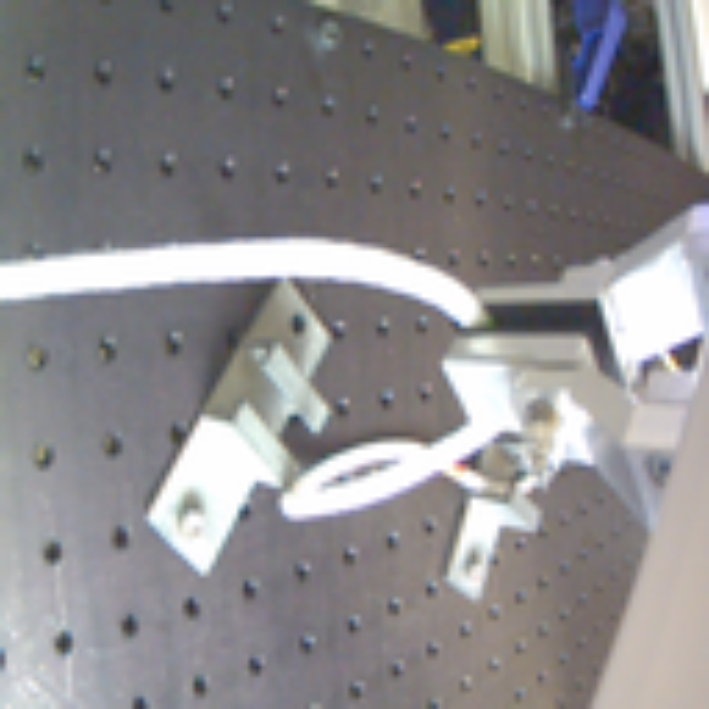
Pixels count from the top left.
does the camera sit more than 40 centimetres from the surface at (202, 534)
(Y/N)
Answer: N
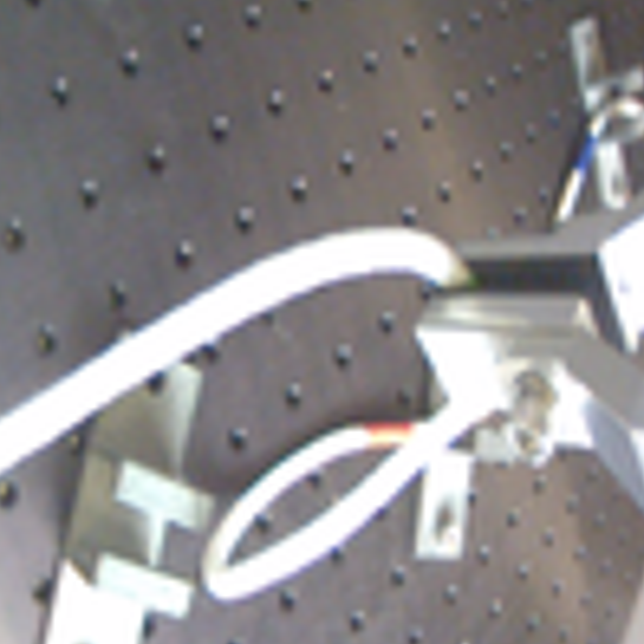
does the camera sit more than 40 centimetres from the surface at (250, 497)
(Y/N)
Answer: N
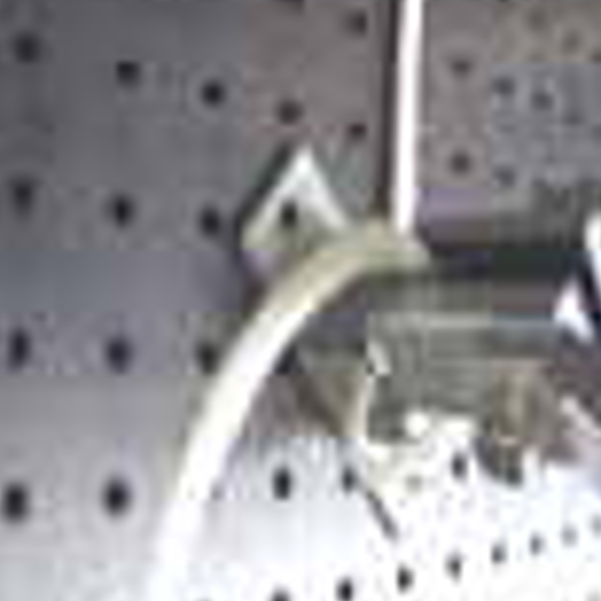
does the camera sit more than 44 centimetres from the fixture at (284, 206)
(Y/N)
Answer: N
